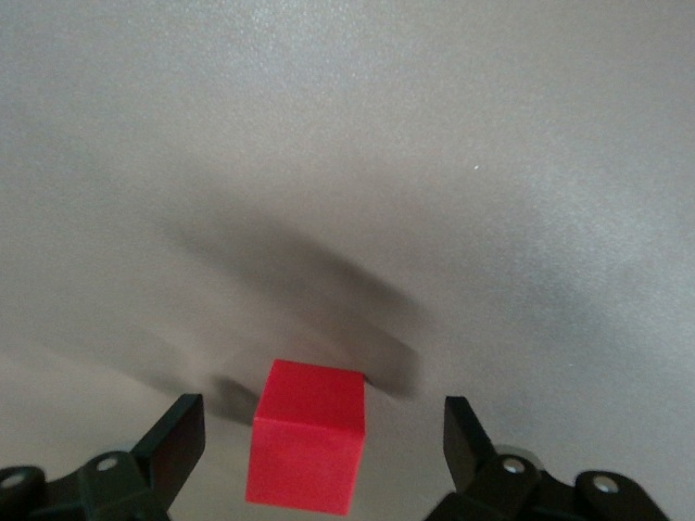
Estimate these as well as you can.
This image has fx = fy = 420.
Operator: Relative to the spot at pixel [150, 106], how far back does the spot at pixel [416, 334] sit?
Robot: Approx. 0.022 m.
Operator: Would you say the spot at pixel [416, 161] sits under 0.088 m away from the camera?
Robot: No.
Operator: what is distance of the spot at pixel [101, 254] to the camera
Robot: Approx. 0.140 m.
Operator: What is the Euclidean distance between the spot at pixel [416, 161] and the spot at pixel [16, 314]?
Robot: Approx. 0.148 m.
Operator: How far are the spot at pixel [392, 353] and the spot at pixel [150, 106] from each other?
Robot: Approx. 0.112 m.
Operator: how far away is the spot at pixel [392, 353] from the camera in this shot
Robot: Approx. 0.150 m.
